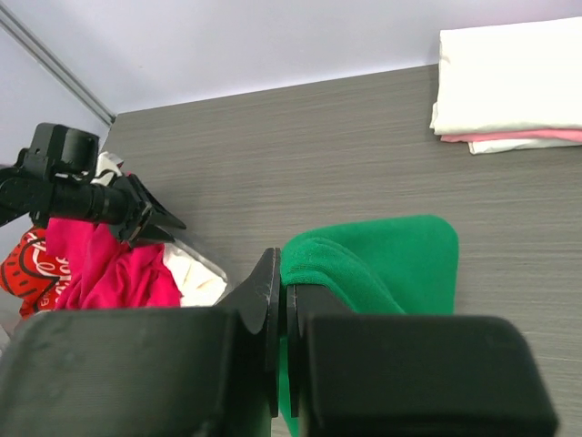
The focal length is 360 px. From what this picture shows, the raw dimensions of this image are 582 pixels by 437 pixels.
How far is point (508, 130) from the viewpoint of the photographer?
0.536 metres

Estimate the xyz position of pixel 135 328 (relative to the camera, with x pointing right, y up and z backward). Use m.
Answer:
(-0.015, -0.011, -0.034)

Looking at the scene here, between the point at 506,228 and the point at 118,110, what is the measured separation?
981 millimetres

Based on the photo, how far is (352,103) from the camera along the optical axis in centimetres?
72.4

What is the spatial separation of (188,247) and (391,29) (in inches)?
21.74

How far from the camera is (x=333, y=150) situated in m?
0.680

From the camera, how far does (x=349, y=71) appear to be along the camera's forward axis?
30.15 inches

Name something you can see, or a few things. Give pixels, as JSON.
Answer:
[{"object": "green t-shirt", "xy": [386, 264]}]

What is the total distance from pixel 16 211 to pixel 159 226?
7.73 inches

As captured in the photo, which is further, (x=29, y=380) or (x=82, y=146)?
(x=82, y=146)

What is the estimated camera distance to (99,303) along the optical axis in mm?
571

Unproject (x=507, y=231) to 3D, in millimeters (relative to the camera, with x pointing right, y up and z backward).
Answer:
(310, -20, -509)

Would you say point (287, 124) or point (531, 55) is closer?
point (531, 55)

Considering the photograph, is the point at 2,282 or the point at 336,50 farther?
the point at 336,50

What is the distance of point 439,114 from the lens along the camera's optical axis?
57.4 cm

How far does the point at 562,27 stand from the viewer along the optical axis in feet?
1.819

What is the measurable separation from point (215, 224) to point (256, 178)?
12.1 centimetres

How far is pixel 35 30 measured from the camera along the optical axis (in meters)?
0.795
